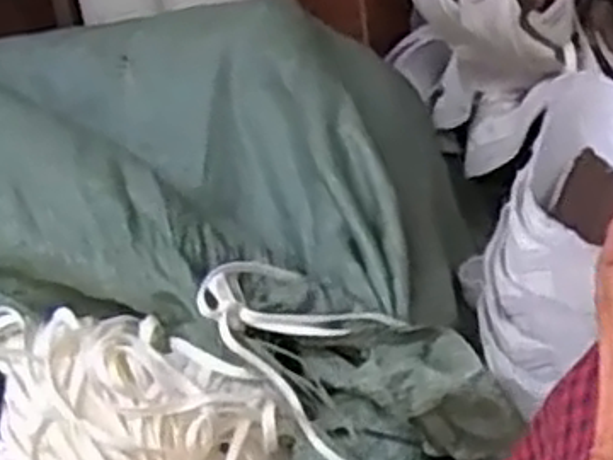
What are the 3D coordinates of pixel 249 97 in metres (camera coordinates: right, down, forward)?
(-0.046, -0.106, 0.877)

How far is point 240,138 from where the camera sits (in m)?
0.875

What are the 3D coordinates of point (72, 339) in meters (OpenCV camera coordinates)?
(-0.153, 0.072, 0.717)

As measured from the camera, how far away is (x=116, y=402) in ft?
2.226

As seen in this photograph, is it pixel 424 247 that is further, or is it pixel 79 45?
pixel 79 45

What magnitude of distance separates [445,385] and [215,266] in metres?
0.195

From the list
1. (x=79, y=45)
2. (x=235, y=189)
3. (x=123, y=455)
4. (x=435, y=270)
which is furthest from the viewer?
(x=79, y=45)

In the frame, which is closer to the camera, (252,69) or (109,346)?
(109,346)

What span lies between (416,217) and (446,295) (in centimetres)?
6.9

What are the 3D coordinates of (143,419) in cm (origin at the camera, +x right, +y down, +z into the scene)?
(-10.0, 11.7, 67.4)

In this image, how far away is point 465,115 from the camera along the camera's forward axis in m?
0.978

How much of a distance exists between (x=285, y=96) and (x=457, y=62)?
20.7 centimetres

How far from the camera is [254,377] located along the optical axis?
683 mm

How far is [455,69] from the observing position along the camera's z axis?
983 millimetres

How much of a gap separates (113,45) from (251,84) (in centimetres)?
14.8

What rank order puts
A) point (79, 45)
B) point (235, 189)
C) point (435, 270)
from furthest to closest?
point (79, 45) > point (235, 189) > point (435, 270)

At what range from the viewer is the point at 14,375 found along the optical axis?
73.4 centimetres

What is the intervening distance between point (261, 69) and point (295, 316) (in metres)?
0.269

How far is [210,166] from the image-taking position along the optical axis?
87.1 centimetres

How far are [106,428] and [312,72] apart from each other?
1.044 ft

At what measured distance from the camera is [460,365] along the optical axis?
58.9cm

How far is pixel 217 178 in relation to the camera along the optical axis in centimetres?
86.7

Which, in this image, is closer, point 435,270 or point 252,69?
point 435,270
